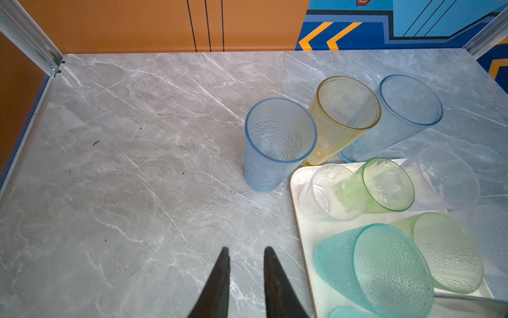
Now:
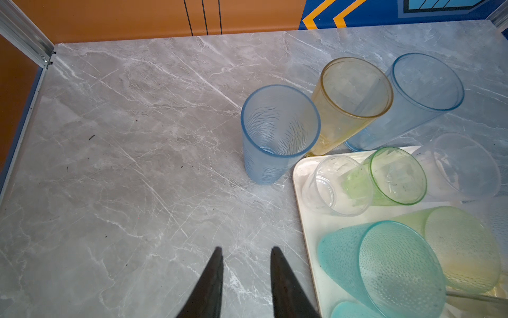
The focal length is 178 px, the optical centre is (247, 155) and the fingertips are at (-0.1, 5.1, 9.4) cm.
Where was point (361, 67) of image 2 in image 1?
[352, 85]
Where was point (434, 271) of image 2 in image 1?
[423, 271]
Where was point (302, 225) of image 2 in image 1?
[300, 231]
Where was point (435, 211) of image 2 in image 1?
[422, 216]
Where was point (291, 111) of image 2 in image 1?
[290, 122]
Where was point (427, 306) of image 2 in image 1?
[418, 305]
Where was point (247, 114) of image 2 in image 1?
[250, 123]
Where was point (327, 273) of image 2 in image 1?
[324, 279]
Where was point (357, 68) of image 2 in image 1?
[349, 86]
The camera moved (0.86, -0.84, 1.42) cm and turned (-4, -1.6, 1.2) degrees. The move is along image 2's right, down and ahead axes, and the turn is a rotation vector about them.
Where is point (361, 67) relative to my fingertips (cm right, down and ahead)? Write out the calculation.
In image 1: (352, 85)
Lens distortion: small
With the camera's turn undone = (352, 85) rotated by (4, 1.6, -1.2) degrees = (361, 66)
Parallax in y = 66 - 67 = -1 px, too small to triangulate
Depth by eye: about 22.1 cm
Right of the camera: about 14.1 cm
Down from the camera: about -10.3 cm
Offset = (right, down, depth) - fingertips = (14.1, -10.3, 22.1) - (-0.1, 5.1, 9.4) = (14.2, -15.4, 12.7) cm
Would the fingertips close on that exact spot? no
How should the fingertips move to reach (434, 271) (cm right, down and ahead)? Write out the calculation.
In image 1: (423, 271)
Lens distortion: small
With the camera's turn undone = (423, 271) rotated by (4, 1.6, -1.2) degrees = (428, 253)
Parallax in y = 253 - 271 = -18 px
Pixels from centre = 253 - 155 = 98 px
Depth = (focal length * move down - pixels from centre * move ahead) / parallax = (178 * (-0.84) - 98 * 1.42) / (-18) = (-149.52 - 139.16) / (-18) = -288.68 / (-18) = 16.0 cm
Right of the camera: about 16.8 cm
Down from the camera: about 9.6 cm
Offset = (right, down, depth) - fingertips = (16.8, 9.6, 16.0) - (-0.1, 5.1, 9.4) = (16.9, 4.5, 6.6) cm
Would the fingertips close on that exact spot? no
